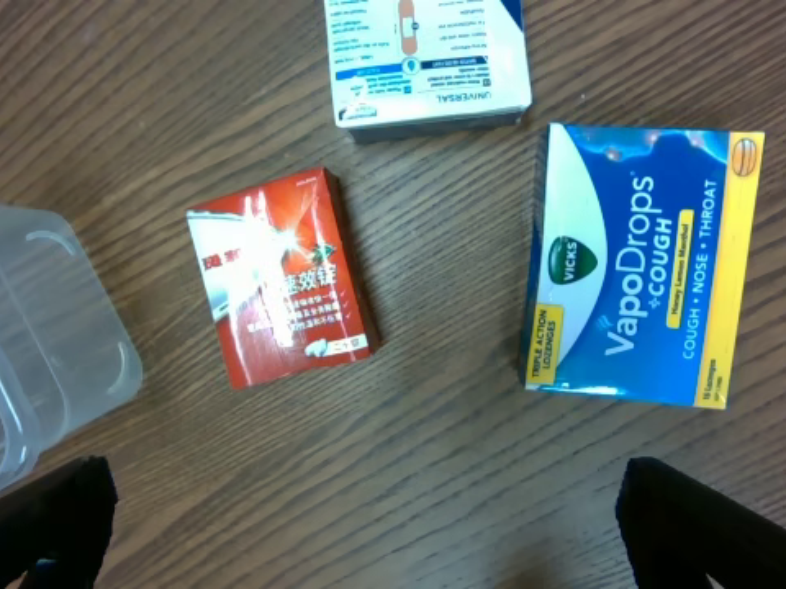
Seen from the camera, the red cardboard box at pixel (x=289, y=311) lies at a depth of 23.8 cm.
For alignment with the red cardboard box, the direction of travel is left.
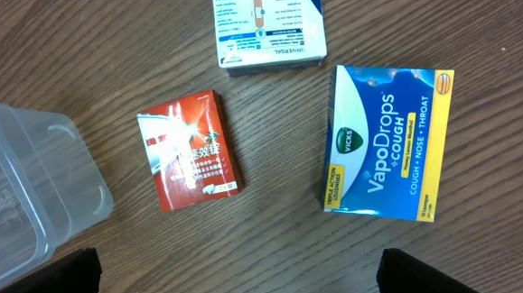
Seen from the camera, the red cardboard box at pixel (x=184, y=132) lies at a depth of 23.7 cm.
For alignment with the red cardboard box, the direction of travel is left.
